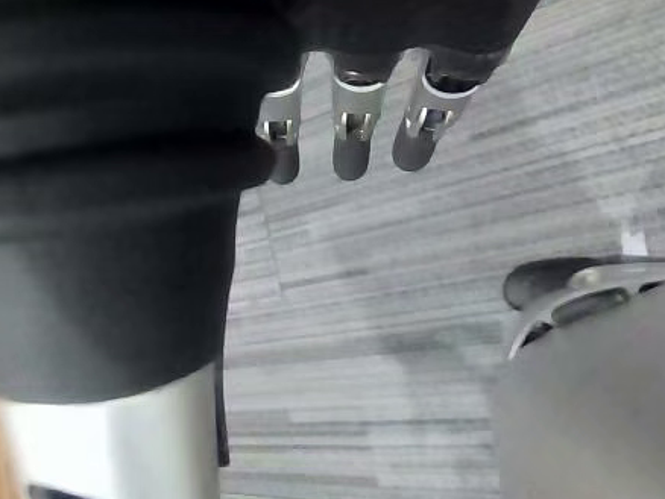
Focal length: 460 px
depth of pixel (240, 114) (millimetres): 56
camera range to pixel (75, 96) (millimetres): 42
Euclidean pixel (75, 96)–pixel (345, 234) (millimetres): 641
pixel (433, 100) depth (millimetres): 146
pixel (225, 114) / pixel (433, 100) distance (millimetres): 106
